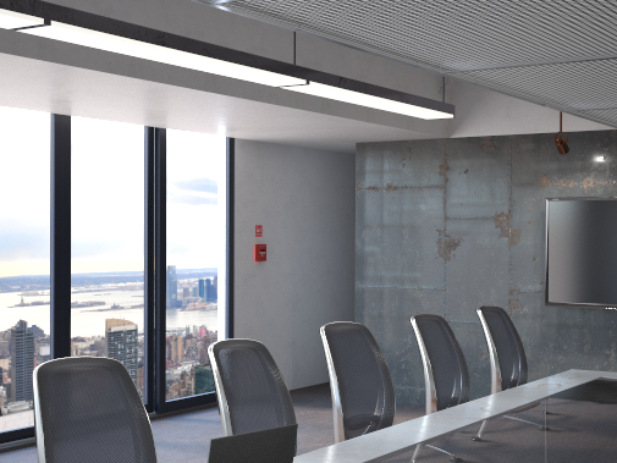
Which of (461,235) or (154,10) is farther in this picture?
(461,235)

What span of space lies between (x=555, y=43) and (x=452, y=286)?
634 centimetres

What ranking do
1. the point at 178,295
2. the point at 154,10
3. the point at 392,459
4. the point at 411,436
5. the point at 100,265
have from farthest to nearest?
1. the point at 178,295
2. the point at 100,265
3. the point at 154,10
4. the point at 411,436
5. the point at 392,459

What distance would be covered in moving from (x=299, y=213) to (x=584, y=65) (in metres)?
7.11

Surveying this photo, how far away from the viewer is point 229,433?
4305 mm

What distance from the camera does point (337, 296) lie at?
40.0ft

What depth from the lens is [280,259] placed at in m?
11.2

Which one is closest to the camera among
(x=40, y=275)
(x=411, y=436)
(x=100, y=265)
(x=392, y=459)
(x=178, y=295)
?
(x=392, y=459)

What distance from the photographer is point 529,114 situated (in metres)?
9.84

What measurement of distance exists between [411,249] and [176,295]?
91.2 inches

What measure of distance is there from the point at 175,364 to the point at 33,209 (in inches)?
85.7

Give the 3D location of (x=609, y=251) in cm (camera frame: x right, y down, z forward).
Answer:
(256, 17, 933)

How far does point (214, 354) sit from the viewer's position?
14.5 ft

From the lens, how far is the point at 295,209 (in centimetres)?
1141

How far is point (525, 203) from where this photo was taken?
9.85 metres

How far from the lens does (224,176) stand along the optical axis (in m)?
10.4

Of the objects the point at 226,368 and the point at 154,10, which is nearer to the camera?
the point at 226,368

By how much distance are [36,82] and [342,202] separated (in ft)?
20.1

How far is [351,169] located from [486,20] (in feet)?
29.2

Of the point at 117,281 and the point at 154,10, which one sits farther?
the point at 117,281

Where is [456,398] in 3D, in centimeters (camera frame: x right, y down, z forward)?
(84, 95, 618)

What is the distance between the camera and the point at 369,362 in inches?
219

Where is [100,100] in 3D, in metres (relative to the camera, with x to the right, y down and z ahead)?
(-1.43, -0.90, 7.43)
